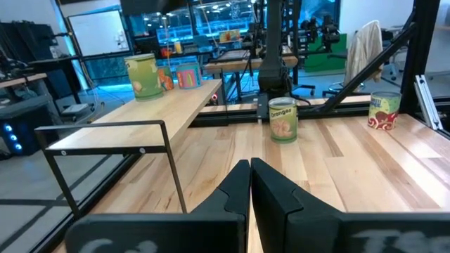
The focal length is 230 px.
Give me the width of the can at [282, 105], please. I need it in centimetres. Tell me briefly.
Approximately 6.4 centimetres.
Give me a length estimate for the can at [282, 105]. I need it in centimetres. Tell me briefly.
close to 11.1 centimetres
